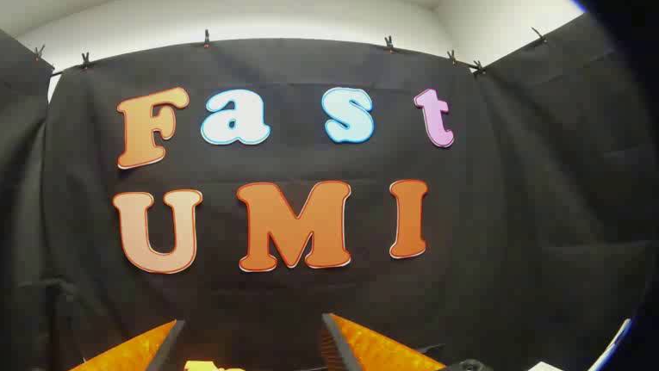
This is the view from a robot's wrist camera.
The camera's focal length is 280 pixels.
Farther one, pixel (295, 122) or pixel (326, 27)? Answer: Pixel (326, 27).
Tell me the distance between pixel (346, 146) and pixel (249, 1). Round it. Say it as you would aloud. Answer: Forty inches.
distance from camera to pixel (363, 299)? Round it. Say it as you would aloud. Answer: Thirty-seven inches.
